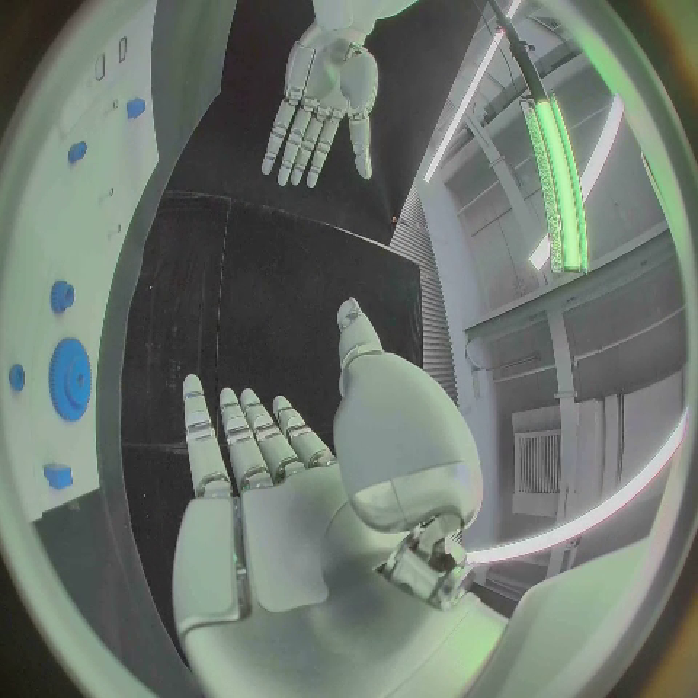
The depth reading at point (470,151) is 185 cm.
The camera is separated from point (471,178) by 201 cm.
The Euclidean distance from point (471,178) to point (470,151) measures 31 cm.
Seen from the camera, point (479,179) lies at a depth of 193 cm.
